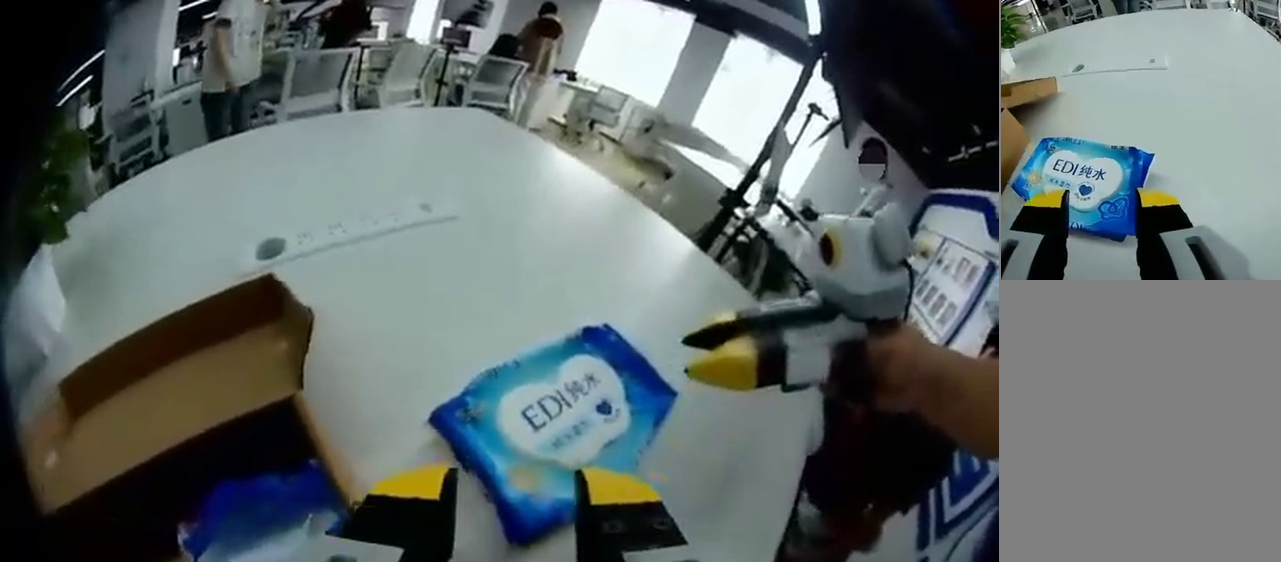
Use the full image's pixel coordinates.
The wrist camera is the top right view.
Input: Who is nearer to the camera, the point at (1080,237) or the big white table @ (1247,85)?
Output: the point at (1080,237)
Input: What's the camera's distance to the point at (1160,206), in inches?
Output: approx. 3.5 inches
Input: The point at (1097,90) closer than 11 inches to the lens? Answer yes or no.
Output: no
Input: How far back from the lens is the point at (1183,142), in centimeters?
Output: approx. 25.7 centimeters
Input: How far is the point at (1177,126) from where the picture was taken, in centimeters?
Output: approx. 27.5 centimeters
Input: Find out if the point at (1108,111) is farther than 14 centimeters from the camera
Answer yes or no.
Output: yes
